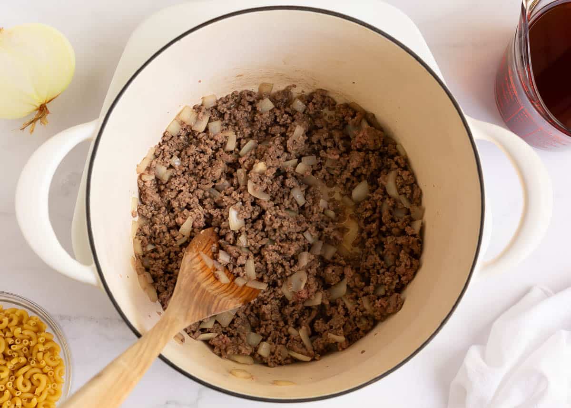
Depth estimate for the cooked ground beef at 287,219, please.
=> around 562 millimeters
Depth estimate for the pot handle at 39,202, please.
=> around 458 millimeters
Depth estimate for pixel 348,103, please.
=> around 585 millimeters
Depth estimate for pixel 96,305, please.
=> around 586 millimeters
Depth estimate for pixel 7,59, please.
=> around 548 millimeters
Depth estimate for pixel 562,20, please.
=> around 559 millimeters
